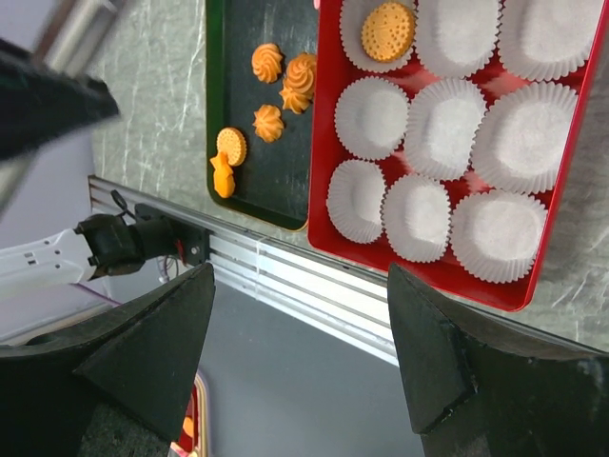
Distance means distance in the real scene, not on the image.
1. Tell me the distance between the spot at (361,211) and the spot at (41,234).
0.689 meters
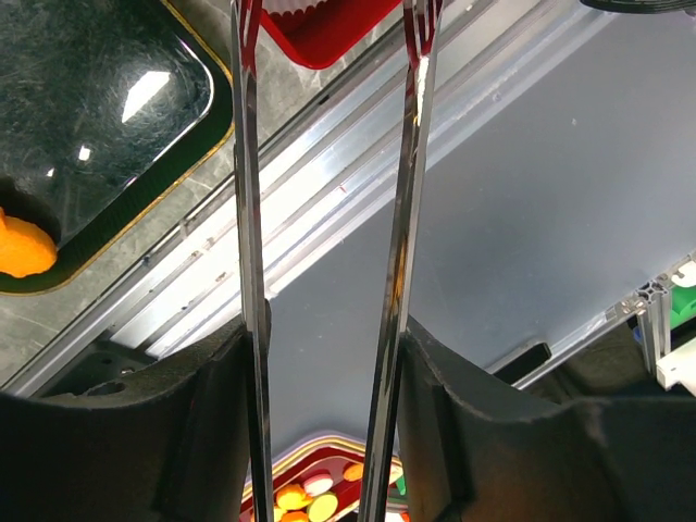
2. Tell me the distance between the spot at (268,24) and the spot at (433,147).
0.167 meters
